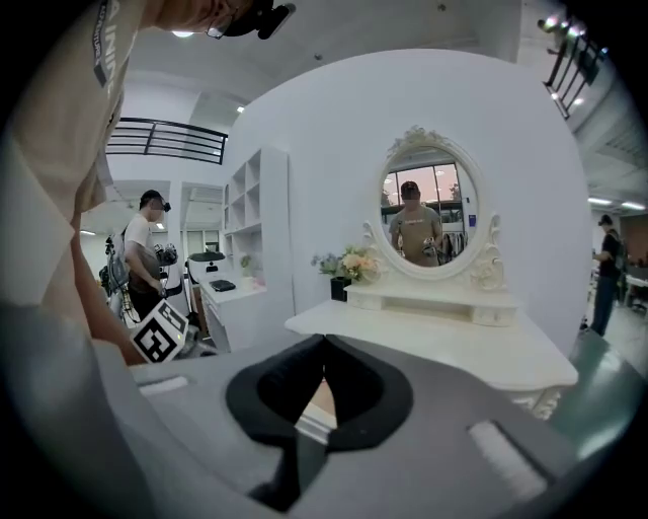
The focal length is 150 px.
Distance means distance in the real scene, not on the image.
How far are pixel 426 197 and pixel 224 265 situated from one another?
2482 mm

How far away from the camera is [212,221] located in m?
4.024

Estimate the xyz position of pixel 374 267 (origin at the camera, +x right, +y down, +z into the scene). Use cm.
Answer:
(25.8, 4.7, 75.1)

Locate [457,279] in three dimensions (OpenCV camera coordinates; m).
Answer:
(0.587, 0.094, 0.542)

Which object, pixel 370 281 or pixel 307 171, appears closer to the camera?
pixel 370 281

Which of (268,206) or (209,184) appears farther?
(209,184)

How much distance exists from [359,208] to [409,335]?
0.682m

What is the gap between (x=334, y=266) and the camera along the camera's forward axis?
0.917 metres

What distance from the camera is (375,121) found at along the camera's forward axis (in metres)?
0.713

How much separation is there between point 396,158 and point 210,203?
4.606 m

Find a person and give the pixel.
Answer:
[143,253]

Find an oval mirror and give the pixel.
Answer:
(430, 208)

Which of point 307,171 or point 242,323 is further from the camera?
point 307,171

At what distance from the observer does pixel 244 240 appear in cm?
163.2

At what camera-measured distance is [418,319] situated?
1.796 ft

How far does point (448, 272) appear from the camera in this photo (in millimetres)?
565

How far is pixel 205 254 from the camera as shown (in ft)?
6.525

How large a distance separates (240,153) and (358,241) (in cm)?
249.4

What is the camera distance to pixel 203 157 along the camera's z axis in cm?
243.0
